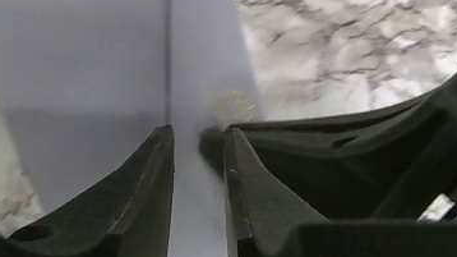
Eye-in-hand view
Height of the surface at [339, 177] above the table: 0.080 metres
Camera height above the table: 0.189 metres
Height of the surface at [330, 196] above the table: 0.075 metres
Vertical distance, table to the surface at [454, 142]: 0.120 metres
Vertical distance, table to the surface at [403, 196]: 0.106 metres
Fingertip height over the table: 0.065 metres
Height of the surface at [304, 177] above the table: 0.065 metres
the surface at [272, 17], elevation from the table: 0.000 metres
